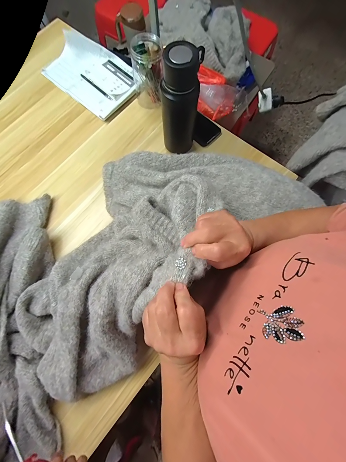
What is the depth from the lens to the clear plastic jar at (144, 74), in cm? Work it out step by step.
Opposite edges: (146, 32), (146, 108)
Real size across the view ≈ 21.3 cm
Apparent size = 108 - 32 = 76 px
Focal length ≈ 200 px
Distance = focal length * real size / apparent size = 200 * 21.3 / 76 = 56.1 cm
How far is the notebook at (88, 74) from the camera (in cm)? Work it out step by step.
Opposite edges: (64, 36), (135, 90)
Real size across the view ≈ 28.8 cm
Apparent size = sqrt((135 - 64)^2 + (90 - 36)^2) = 89 px
Distance = focal length * real size / apparent size = 200 * 28.8 / 89 = 64.7 cm
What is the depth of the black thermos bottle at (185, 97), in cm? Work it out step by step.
Opposite edges: (185, 40), (170, 152)
Real size across the view ≈ 27.2 cm
Apparent size = sqrt((185 - 170)^2 + (152 - 40)^2) = 113 px
Distance = focal length * real size / apparent size = 200 * 27.2 / 113 = 48.1 cm
